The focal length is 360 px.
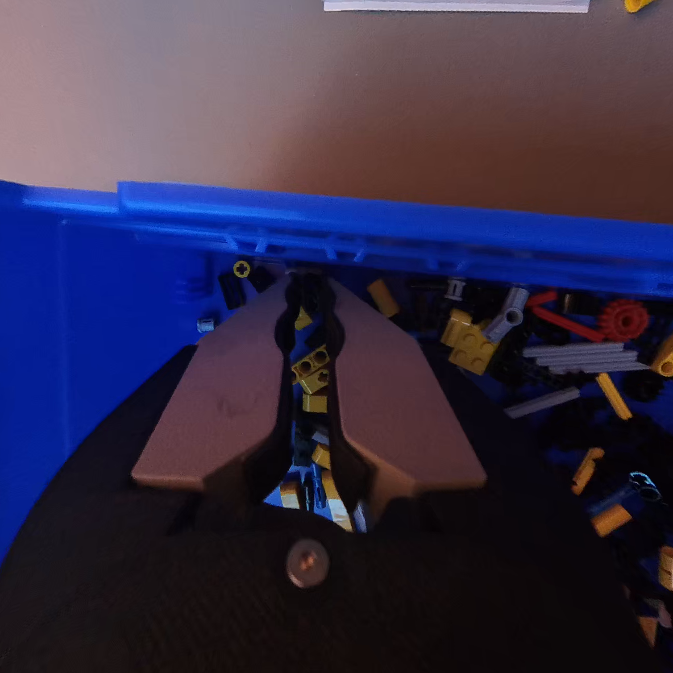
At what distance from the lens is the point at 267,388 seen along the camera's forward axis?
8.3 centimetres

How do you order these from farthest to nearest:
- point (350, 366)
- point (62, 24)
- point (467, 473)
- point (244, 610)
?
point (62, 24) > point (350, 366) > point (467, 473) > point (244, 610)

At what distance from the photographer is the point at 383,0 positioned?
132 mm

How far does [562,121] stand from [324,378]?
142 millimetres

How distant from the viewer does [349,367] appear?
0.090 meters

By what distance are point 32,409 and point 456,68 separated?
0.181m

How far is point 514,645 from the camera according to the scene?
47 millimetres

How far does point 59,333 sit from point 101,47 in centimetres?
13.6

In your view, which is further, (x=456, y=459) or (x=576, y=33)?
(x=576, y=33)

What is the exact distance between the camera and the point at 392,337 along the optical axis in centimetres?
10.0

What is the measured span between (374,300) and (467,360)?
4.7cm

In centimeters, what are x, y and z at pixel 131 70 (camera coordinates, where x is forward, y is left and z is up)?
(13.9, 8.7, 11.3)

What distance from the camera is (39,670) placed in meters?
0.041

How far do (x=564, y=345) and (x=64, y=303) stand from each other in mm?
178

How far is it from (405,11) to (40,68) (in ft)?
0.510

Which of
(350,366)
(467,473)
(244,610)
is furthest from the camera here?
(350,366)

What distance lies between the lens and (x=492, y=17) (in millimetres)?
135

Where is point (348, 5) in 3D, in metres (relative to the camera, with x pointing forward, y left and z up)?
(0.133, -0.004, 0.130)

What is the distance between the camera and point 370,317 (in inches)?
4.22

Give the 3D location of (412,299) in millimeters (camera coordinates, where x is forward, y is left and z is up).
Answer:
(157, -32, 16)

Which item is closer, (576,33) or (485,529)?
(485,529)

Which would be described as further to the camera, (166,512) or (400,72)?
(400,72)

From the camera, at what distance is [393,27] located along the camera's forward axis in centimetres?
13.6
